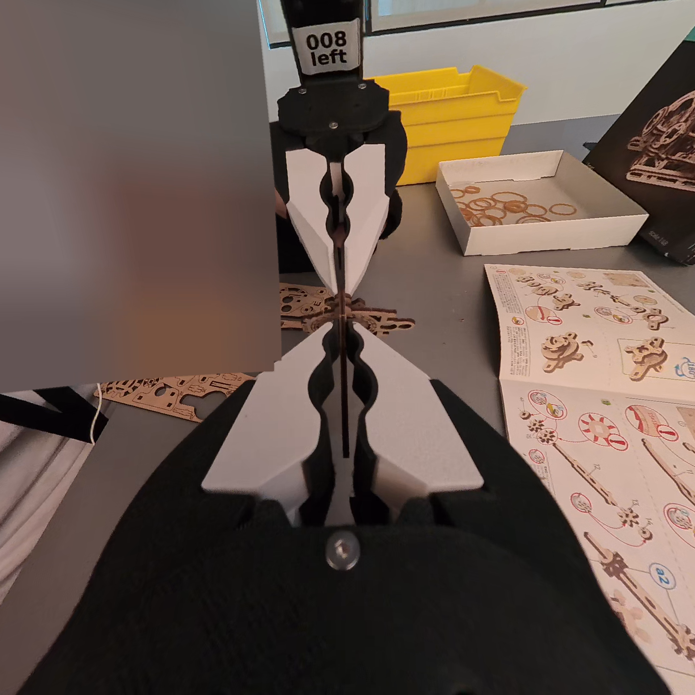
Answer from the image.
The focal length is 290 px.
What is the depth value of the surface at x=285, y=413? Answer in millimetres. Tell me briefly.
Measured from the camera, the surface at x=285, y=413 is 82 millimetres away.
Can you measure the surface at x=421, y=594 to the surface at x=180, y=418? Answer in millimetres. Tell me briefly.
The straight-line distance between the surface at x=421, y=594 and the surface at x=180, y=418 is 225 millimetres.
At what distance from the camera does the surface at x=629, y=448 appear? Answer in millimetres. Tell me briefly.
The surface at x=629, y=448 is at a depth of 178 millimetres.
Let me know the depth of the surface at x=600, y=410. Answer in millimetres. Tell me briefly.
The distance from the camera to the surface at x=600, y=410 is 194 millimetres.
